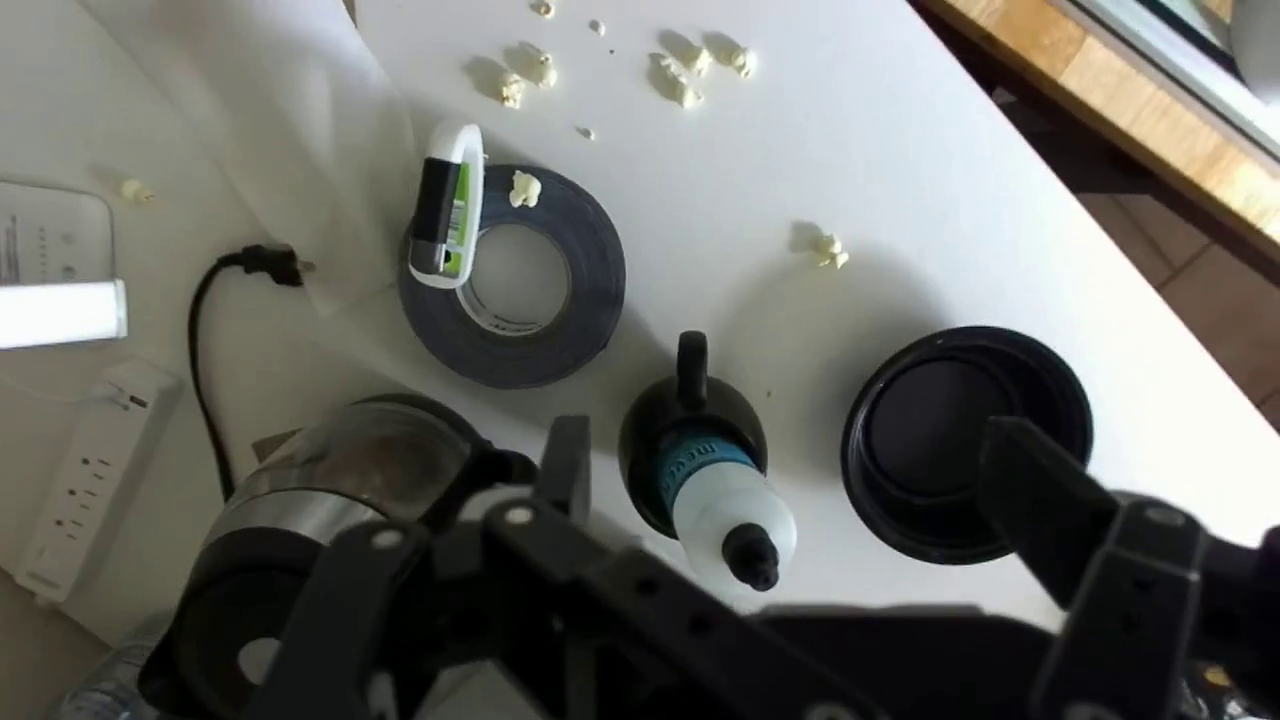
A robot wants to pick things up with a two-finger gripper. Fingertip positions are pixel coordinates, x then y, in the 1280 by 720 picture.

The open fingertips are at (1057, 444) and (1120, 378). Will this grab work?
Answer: No

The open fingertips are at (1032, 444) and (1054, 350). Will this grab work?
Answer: No

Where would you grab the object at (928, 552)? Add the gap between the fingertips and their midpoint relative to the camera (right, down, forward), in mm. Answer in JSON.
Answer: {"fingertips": [[852, 527], [892, 482]], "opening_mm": 47, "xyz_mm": [176, 110, 568]}

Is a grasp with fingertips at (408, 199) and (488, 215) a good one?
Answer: Yes

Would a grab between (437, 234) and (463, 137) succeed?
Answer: No

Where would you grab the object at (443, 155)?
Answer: [[411, 196], [486, 216]]

